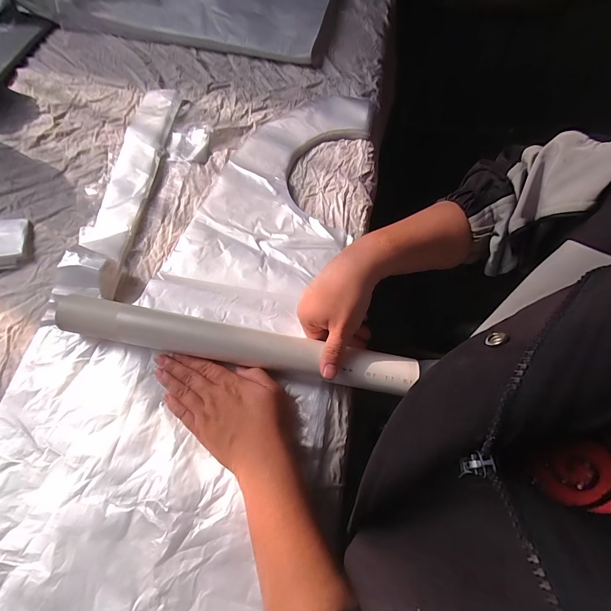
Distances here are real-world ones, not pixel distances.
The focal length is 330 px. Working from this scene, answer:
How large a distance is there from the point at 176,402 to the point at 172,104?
0.451 metres

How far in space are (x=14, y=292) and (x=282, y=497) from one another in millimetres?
379

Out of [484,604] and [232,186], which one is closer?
[484,604]

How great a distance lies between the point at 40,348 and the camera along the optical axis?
344 millimetres

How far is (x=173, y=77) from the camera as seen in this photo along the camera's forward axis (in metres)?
0.553

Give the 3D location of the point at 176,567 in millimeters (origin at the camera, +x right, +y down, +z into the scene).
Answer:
(-108, 220, 277)

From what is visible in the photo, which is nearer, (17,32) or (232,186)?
(232,186)

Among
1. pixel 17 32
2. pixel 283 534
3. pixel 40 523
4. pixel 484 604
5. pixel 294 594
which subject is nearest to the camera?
pixel 484 604

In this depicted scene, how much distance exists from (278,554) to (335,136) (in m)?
0.515

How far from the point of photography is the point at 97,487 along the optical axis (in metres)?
0.298

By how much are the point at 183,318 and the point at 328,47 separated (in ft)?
1.837

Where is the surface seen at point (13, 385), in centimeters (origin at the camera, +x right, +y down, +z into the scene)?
(-29.2, 8.0, 32.9)

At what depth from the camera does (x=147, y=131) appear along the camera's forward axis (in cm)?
47.7

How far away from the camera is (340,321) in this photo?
0.303m

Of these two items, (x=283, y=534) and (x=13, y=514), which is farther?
(x=13, y=514)

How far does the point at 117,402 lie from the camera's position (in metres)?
0.329

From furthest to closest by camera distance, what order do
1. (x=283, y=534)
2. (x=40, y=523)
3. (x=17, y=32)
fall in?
1. (x=17, y=32)
2. (x=40, y=523)
3. (x=283, y=534)

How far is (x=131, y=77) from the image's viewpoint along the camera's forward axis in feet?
1.790

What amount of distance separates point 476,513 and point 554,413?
2.83 inches

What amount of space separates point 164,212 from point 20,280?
0.595 feet

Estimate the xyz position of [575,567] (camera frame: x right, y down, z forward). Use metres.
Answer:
(0.087, 0.084, 0.106)

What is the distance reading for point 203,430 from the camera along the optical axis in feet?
1.005

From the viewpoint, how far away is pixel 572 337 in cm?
13.5
